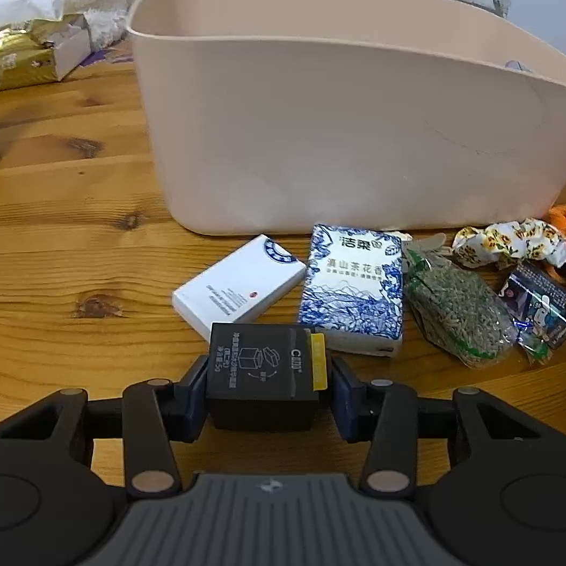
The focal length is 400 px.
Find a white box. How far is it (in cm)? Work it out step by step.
Pixel: (238, 284)
Opposite edges: (188, 323), (291, 254)
Apparent span = sqrt((291 - 188)^2 + (323 - 254)^2) = 124 px
Physical span: about 6.1 cm
Depth = focal length * physical span / apparent span = 400 * 6.1 / 124 = 19.7 cm
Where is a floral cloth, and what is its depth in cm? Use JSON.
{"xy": [513, 239], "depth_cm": 18.4}
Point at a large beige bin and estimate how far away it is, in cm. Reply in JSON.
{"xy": [325, 132], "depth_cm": 16.4}
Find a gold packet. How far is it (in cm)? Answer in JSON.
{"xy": [12, 57], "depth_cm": 35.0}
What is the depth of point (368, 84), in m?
0.145
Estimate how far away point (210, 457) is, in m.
0.145
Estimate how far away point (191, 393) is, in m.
0.111
